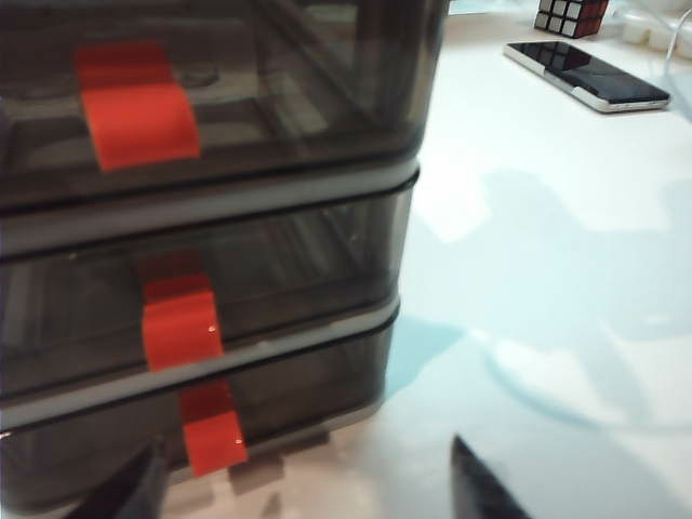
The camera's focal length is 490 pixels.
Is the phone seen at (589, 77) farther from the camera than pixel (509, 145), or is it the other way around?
The phone seen at (589, 77)
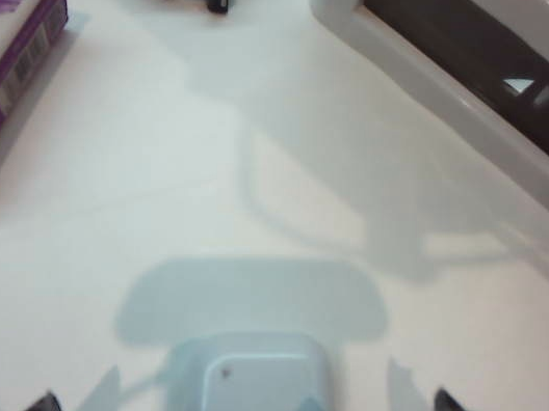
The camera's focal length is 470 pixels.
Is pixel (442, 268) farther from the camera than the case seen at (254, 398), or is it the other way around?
Pixel (442, 268)
